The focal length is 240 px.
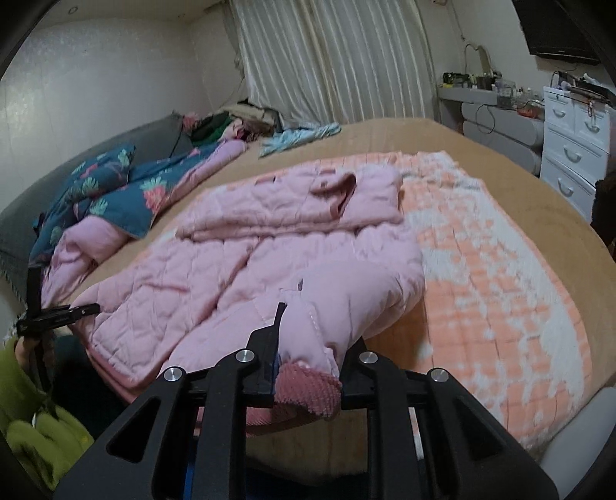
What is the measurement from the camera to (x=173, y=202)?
0.98 metres

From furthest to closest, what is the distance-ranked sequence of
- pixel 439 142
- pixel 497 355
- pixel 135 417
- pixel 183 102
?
1. pixel 183 102
2. pixel 439 142
3. pixel 497 355
4. pixel 135 417

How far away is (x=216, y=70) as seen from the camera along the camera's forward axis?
90.13 inches

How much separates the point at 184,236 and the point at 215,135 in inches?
73.55

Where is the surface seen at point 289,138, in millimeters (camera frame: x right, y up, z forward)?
(-97, 670, 1275)

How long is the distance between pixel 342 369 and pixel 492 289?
280 millimetres

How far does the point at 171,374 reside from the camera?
0.06m

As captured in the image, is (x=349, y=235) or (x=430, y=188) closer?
(x=349, y=235)

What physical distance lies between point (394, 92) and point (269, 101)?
4.904 feet

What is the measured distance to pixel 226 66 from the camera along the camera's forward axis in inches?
88.39

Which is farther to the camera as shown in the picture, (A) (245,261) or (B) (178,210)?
(B) (178,210)

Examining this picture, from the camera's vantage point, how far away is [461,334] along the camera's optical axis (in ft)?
0.68

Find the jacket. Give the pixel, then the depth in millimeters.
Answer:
[231,262], 387 millimeters

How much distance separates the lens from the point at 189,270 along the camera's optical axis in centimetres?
39.6

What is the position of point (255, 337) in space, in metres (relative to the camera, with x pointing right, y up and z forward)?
(-0.020, -0.034, 0.090)

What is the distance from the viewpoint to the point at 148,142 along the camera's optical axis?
155.6 cm

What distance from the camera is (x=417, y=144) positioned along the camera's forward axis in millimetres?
789

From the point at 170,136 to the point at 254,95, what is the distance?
3.910 feet
